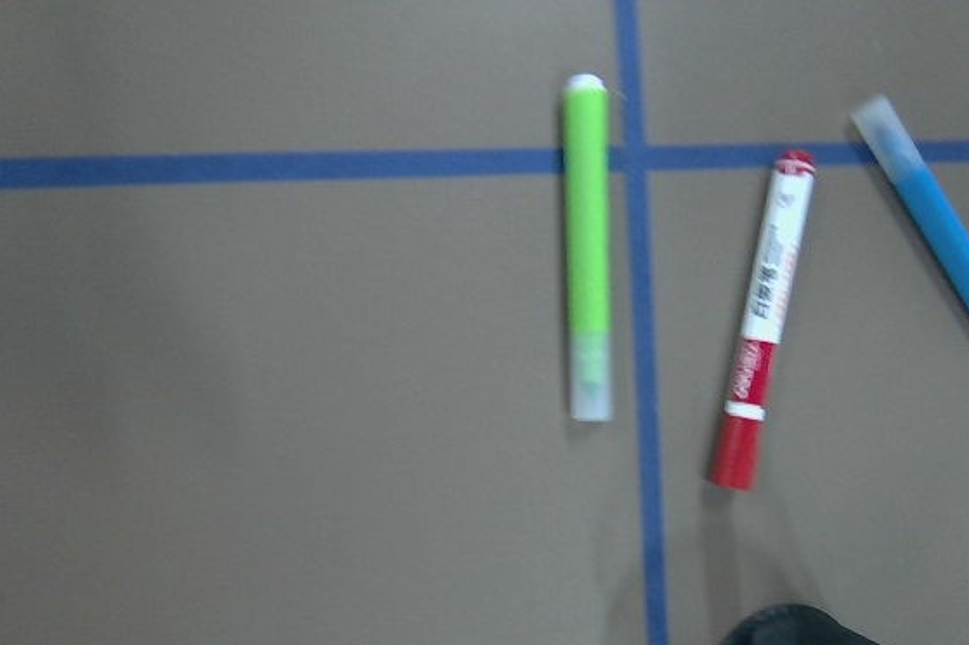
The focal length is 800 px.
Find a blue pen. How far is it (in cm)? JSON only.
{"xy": [876, 120], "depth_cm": 34.6}
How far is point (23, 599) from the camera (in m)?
0.276
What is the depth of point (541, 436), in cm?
32.4
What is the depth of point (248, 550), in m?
0.296
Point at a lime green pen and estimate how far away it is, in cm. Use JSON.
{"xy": [583, 96], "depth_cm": 30.6}
